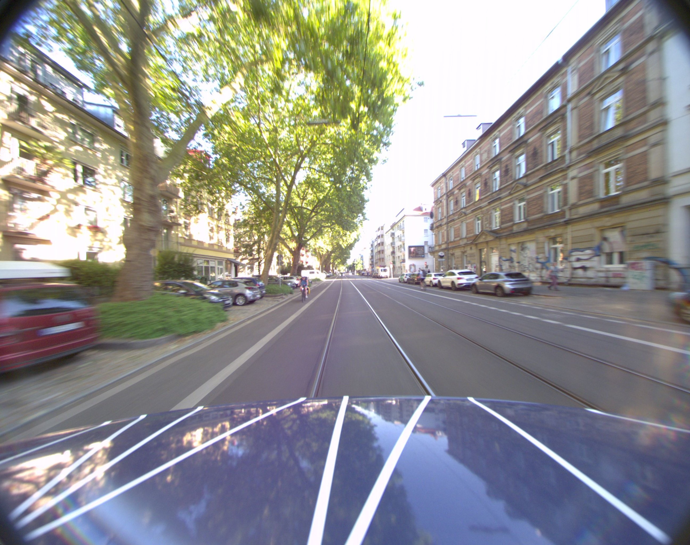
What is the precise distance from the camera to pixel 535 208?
1881 cm

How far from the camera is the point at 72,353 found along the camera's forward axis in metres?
4.48

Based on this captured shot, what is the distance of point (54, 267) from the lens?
1312 centimetres

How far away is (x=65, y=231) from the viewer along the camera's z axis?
14901mm

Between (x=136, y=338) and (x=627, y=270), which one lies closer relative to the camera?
(x=136, y=338)

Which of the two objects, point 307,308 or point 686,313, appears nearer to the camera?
point 686,313

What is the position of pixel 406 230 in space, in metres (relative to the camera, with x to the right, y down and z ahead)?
(13.92, -10.16, 55.65)

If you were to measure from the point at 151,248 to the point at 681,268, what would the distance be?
69.1 ft

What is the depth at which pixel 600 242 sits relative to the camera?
14.2 metres

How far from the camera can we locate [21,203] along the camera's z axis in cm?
1314

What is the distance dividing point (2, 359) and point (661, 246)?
2154 cm

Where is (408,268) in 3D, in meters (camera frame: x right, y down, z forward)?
(14.21, -1.61, 55.53)

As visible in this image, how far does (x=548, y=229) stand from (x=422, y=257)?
1498 inches

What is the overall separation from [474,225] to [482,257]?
3709 mm

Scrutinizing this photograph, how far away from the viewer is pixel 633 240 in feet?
40.5

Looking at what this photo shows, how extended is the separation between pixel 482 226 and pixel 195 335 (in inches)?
1093

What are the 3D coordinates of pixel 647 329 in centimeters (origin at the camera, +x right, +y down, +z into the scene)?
(814, 148, 654)

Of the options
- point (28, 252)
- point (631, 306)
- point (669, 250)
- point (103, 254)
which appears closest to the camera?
point (631, 306)

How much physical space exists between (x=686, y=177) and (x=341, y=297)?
17.3 meters

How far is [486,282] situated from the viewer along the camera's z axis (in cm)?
1491

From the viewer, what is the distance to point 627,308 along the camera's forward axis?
8.89m

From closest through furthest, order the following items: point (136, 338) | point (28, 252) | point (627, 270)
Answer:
point (136, 338) < point (627, 270) < point (28, 252)

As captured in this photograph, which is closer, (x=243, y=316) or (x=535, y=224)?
(x=243, y=316)
